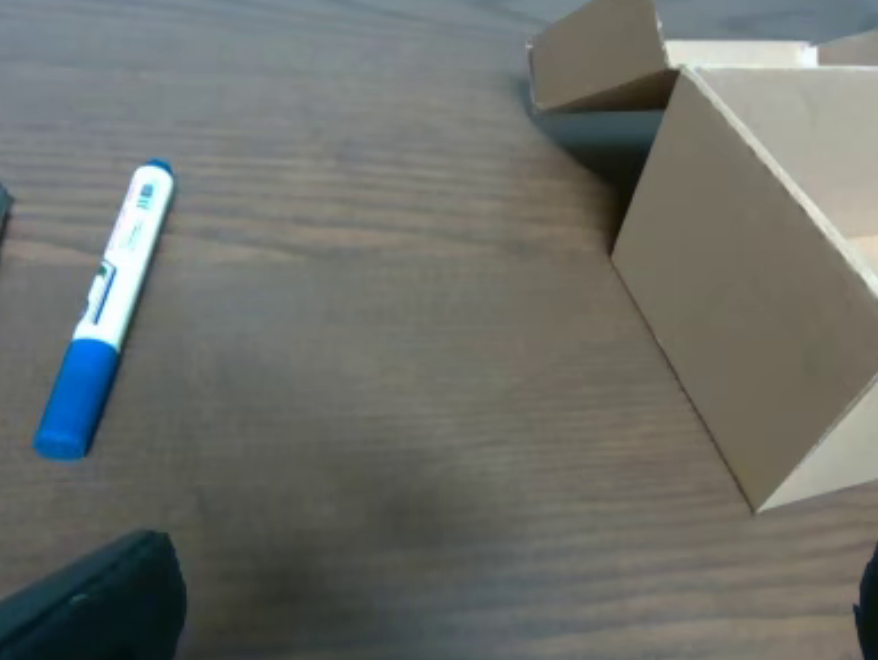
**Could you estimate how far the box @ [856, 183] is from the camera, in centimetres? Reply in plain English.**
The image puts the box @ [856, 183] at a depth of 37.0 cm.

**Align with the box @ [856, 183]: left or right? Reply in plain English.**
To bring the tool in line with the box @ [856, 183], nudge it right.

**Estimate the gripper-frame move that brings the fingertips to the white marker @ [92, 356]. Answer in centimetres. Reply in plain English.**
Measured from the fingertips in the gripper's frame, the white marker @ [92, 356] lies 13.8 cm left, 4.7 cm down and 14.0 cm forward.

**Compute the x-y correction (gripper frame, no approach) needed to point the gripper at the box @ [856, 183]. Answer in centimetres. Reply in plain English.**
The alignment correction needed for the box @ [856, 183] in the gripper frame is 17.2 cm right and 3.2 cm down.

